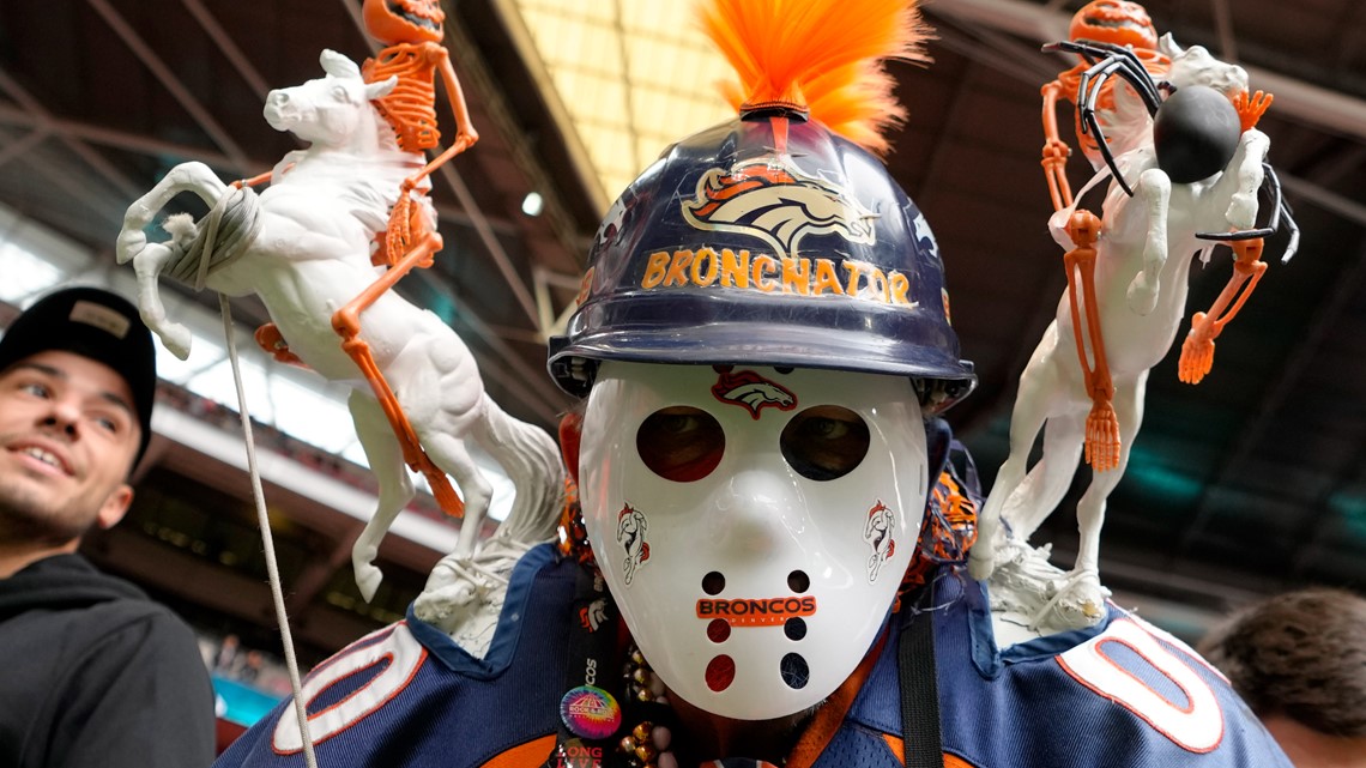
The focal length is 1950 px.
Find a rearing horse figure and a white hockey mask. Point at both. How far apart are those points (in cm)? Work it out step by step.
Rearing horse figure: at (327, 280), depth ~ 124.9 cm
White hockey mask: at (751, 521), depth ~ 114.3 cm
Gap across the image ~ 30.5 cm
Depth gap = 124.9 - 114.3 = 10.6 cm
Total distance = sqrt(gap across the image**2 + depth gap**2) = sqrt(30.5**2 + 10.6**2) = 32.3 cm
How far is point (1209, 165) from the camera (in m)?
1.110
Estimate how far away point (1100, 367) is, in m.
1.165
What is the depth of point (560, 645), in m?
1.347
